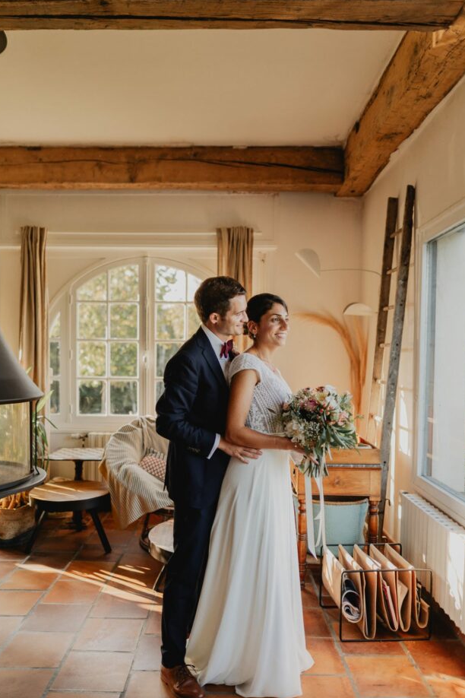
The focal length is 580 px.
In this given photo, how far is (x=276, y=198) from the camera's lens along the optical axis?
546 cm

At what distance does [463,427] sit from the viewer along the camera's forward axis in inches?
127

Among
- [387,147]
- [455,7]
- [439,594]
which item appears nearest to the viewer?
[455,7]

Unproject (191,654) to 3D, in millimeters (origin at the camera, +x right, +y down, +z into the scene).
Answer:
(-186, 1371, 2587)

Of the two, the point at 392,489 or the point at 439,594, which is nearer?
the point at 439,594

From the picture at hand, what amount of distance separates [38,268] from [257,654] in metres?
4.08

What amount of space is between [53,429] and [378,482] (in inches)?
128

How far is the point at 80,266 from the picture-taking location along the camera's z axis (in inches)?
222

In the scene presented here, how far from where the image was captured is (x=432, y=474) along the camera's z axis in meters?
3.67

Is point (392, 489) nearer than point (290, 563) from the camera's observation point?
No

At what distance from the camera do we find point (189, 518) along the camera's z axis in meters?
2.45

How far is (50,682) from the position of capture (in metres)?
2.54

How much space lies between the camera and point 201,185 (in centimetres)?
509

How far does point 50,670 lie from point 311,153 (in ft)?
13.9

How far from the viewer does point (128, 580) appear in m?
3.79

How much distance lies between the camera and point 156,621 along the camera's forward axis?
3184 millimetres

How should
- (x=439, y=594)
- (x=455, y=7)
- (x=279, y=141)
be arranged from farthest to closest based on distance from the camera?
(x=279, y=141) > (x=439, y=594) > (x=455, y=7)

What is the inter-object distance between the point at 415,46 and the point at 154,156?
102 inches

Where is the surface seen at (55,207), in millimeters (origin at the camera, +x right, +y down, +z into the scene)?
(-1657, -1327, 5479)

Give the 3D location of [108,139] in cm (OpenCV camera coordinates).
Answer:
(-103, -173, 486)

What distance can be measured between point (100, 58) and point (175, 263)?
2377 mm

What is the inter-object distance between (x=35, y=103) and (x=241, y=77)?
1504 mm

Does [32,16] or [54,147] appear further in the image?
[54,147]
